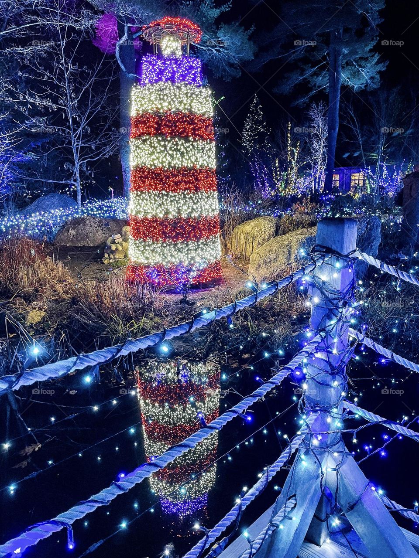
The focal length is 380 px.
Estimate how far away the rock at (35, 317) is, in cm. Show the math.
Edges: (26, 315), (45, 315)
Physical size ≈ 28.2 cm
Size in pixels = 45 − 26 = 19 px
Distance from the camera = focal length × physical size / size in pixels = 380 × 28.2 / 19 = 564.0 cm
